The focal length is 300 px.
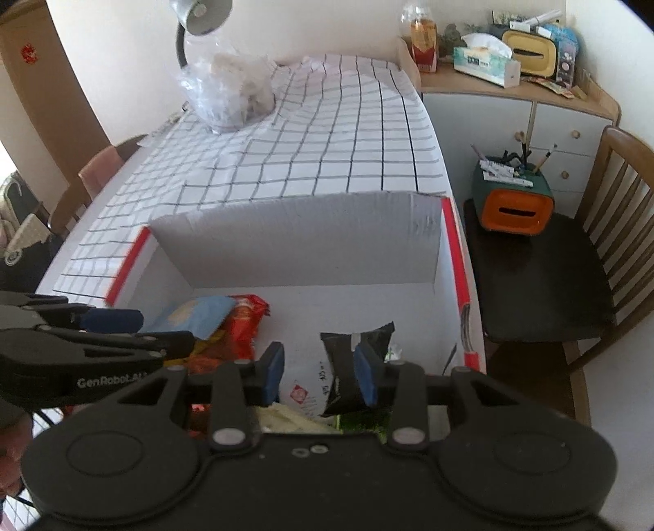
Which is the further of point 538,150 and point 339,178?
point 538,150

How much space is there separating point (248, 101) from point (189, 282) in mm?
475

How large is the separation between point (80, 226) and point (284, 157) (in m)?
0.523

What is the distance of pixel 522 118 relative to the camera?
0.544 meters

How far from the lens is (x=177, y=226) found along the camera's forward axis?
26.8 cm

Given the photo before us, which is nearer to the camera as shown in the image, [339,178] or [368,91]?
[339,178]

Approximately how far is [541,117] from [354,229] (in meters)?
0.683

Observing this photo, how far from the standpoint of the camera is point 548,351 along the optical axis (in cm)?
84.4

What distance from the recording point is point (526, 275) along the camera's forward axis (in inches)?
23.96

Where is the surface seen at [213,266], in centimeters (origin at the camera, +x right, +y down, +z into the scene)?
(-11.4, -1.3, 30.9)

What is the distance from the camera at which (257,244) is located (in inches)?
10.96

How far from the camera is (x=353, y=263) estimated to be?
283 millimetres

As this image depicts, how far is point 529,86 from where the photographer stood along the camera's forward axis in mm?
536

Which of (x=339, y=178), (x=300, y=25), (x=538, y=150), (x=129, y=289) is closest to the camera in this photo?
(x=129, y=289)

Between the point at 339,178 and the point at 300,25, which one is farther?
the point at 300,25

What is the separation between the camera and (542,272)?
0.602 meters

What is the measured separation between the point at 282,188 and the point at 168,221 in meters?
0.211

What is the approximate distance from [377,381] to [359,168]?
39.3 cm

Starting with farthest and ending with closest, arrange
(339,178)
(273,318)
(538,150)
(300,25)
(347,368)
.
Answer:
(300,25) > (538,150) > (339,178) > (273,318) > (347,368)

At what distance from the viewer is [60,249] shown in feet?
1.701

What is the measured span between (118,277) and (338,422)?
0.734 ft

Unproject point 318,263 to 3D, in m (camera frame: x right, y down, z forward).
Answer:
(-0.003, -0.014, 0.290)

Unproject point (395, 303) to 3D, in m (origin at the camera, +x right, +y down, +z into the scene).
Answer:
(0.071, 0.024, 0.286)
